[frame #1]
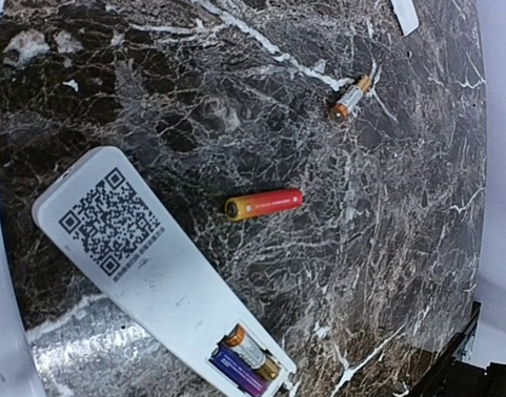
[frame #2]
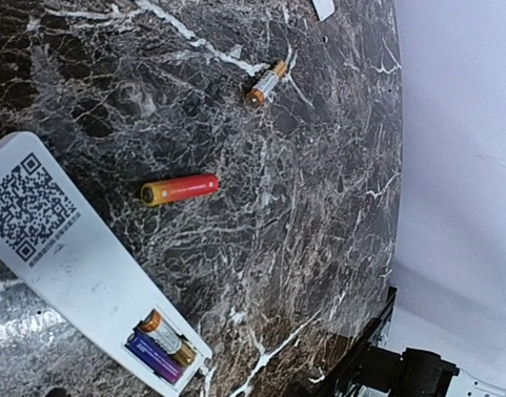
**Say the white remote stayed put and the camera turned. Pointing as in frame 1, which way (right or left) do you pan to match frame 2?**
Right

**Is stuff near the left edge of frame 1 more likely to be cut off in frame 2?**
Yes

